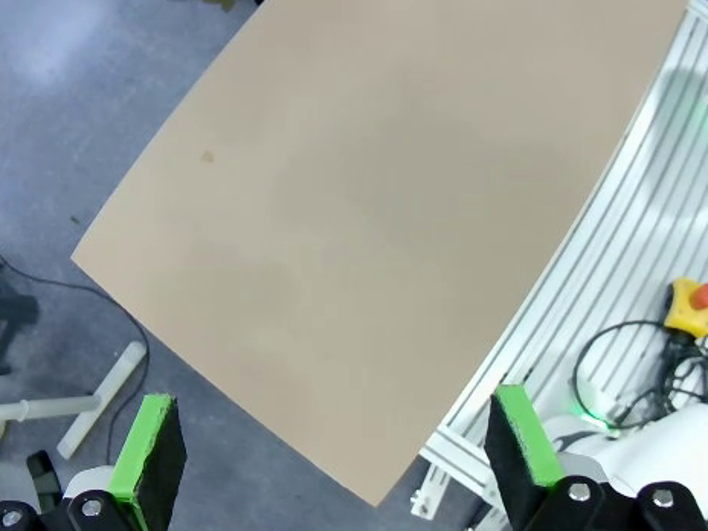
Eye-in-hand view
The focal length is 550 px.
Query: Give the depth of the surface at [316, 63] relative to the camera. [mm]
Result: 813 mm
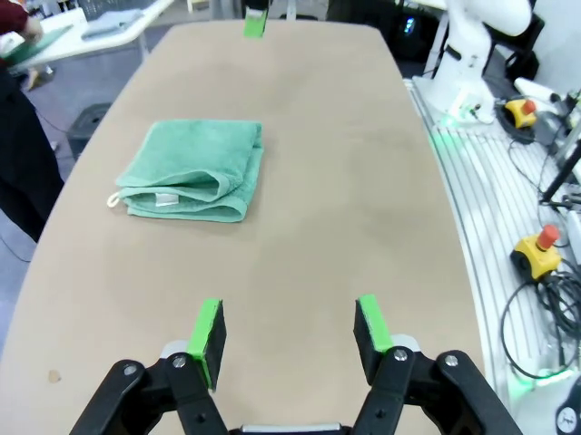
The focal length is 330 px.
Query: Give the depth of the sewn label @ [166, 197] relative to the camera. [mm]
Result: 428 mm
